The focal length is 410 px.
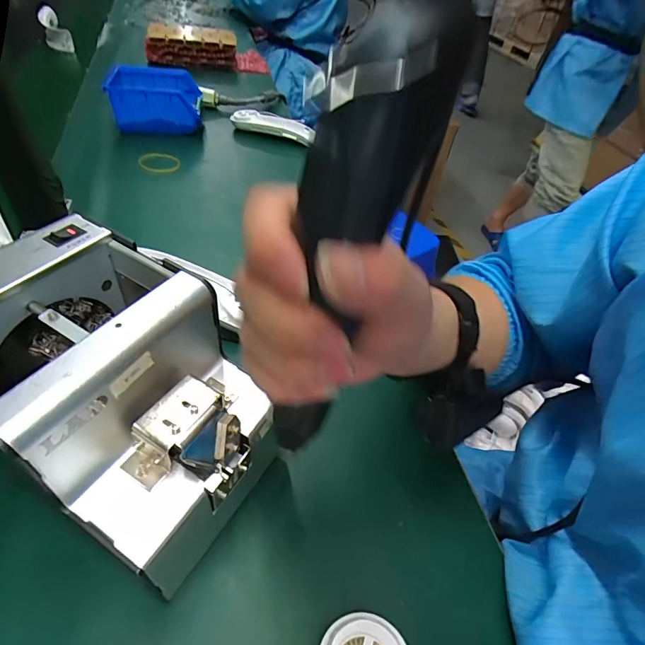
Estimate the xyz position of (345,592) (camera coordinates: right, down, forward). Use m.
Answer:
(0.016, 0.185, 0.284)

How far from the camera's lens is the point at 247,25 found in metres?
1.318

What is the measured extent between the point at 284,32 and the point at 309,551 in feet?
4.612

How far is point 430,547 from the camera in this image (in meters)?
0.295

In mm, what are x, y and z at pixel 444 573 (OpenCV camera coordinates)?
(85, 174, 287)

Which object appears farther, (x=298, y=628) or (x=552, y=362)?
(x=552, y=362)

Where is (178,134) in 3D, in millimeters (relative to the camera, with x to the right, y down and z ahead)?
(-235, -308, 675)

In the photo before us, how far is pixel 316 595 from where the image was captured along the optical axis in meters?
0.282

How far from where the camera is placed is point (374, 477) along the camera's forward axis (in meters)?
0.314

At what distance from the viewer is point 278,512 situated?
305 mm

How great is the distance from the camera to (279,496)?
309 millimetres

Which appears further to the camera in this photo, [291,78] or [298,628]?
[291,78]

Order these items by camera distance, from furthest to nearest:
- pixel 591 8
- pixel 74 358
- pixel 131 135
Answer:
pixel 591 8 > pixel 131 135 > pixel 74 358

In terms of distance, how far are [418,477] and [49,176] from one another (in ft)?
1.646

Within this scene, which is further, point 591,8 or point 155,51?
point 591,8

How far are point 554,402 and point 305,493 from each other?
0.217 m

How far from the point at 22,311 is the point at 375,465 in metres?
0.256

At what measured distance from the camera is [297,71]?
133.1cm

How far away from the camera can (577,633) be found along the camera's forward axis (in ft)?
0.783

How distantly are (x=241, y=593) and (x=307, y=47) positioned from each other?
146.9 cm

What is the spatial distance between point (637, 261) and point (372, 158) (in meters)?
0.169

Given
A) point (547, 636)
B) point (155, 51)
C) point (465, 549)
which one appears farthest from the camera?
point (155, 51)

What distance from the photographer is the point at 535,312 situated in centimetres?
28.6
